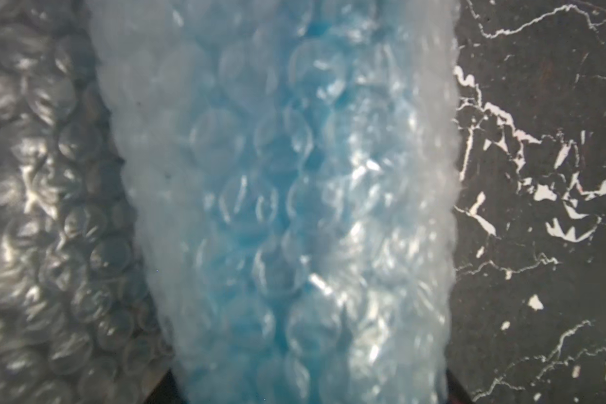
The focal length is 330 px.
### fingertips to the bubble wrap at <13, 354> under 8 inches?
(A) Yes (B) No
A

